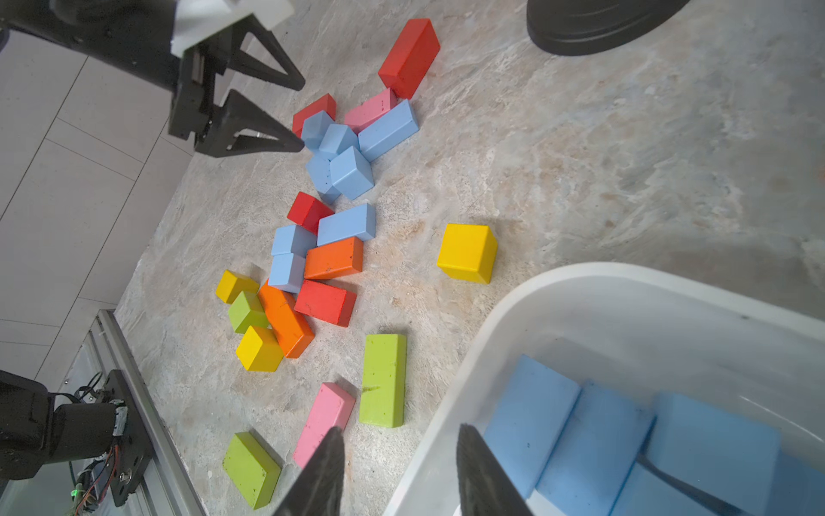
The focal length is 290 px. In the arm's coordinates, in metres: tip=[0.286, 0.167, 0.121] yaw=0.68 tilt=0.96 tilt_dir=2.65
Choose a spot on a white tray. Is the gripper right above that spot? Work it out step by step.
White tray: at (579, 285)
Where the gripper would land: (450, 429)
Error right in the picture ≈ 0.062 m
Error up in the picture ≈ 0.057 m
Picture right, in the arm's axes = (cos(yaw), sin(yaw)) = (cos(0.68), sin(0.68)) = (0.778, 0.629)
Picture up, in the arm's axes = (-sin(yaw), cos(yaw)) = (-0.629, 0.778)
Move = error right × picture right + error up × picture up = 0.062 × (0.778, 0.629) + 0.057 × (-0.629, 0.778) = (0.012, 0.083) m
Target = tip + move = (0.286, 0.167) + (0.012, 0.083) = (0.298, 0.250) m
Length of the move = √(0.012² + 0.083²) = 0.084 m
Lined up (within 0.02 m)? 0.084 ≥ 0.02, so no
